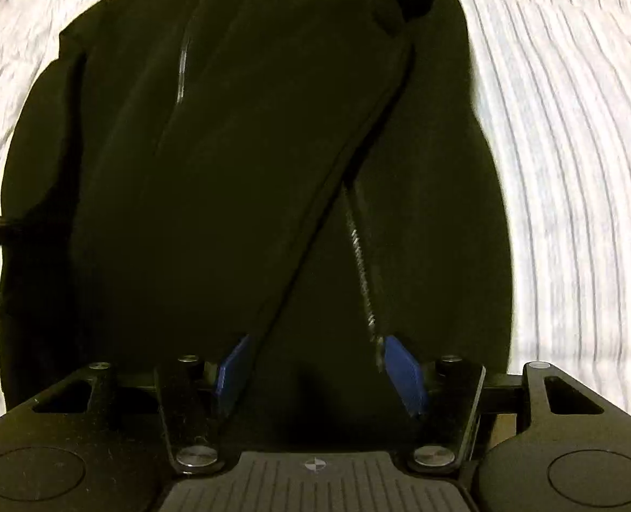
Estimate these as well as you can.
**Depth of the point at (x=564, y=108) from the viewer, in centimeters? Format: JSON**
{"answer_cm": 26.8}

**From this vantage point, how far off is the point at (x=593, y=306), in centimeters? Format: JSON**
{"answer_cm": 23.3}

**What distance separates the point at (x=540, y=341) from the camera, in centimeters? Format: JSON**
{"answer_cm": 24.2}

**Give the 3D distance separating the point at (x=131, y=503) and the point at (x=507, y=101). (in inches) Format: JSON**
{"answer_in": 13.6}

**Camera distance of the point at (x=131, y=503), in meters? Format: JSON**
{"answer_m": 0.043}

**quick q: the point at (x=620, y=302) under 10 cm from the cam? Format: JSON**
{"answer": false}

